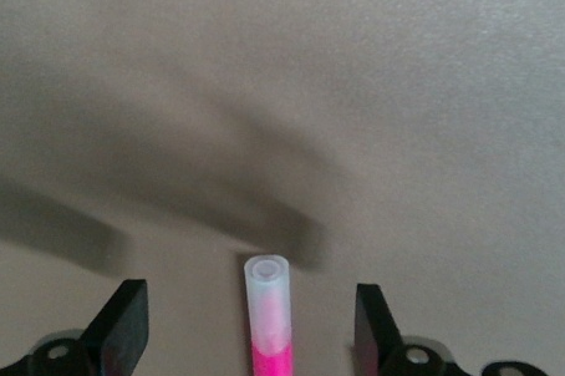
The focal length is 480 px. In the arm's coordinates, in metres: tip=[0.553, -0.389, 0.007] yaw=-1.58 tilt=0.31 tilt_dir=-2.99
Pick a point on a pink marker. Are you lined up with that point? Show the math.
Pink marker: pixel (271, 333)
Where the gripper would land: (251, 308)
Gap right in the image ≈ 0.007 m
Gap up in the image ≈ -0.011 m
Image right, in the arm's axes = (cos(yaw), sin(yaw)) = (cos(-1.58), sin(-1.58)) = (-0.009, -1.000)
Image up, in the arm's axes = (-sin(yaw), cos(yaw)) = (1.000, -0.009)
Move = gap right × image right + gap up × image up = 0.007 × (-0.009, -1.000) + (-0.011) × (1.000, -0.009) = (-0.011, -0.007) m
Target = tip + move = (0.553, -0.389) + (-0.011, -0.007) = (0.542, -0.396) m
Distance to move = √((-0.011)² + (-0.007)²) = 0.013 m
Lined up (within 0.02 m)? 0.013 < 0.02, so yes
